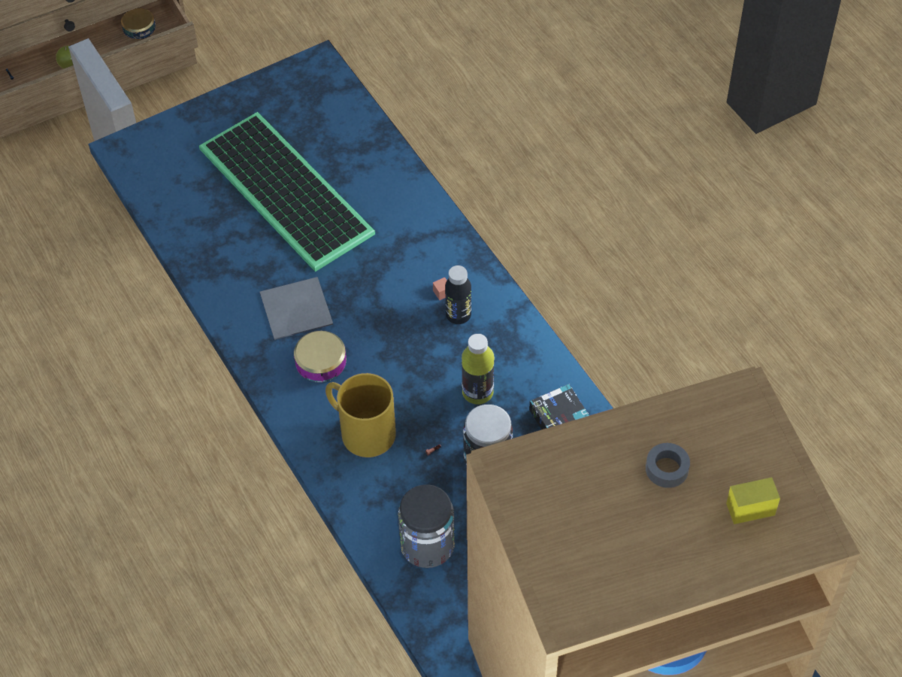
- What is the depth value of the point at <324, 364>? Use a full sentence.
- The point at <324, 364> has a depth from the camera of 9.4 feet.
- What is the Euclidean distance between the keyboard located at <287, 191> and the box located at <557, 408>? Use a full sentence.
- The distance of the keyboard located at <287, 191> from the box located at <557, 408> is about 2.2 feet.
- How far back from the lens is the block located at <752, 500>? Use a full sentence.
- Relative to the camera, the block located at <752, 500> sits at a depth of 6.8 feet.
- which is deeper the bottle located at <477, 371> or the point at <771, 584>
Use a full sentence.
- When the bottle located at <477, 371> and the point at <771, 584> are compared by camera distance, the farther is the bottle located at <477, 371>.
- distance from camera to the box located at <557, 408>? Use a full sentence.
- The box located at <557, 408> lies at roughly 9.2 feet from the camera.
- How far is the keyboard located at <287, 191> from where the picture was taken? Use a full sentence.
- The camera is separated from the keyboard located at <287, 191> by 10.1 feet.
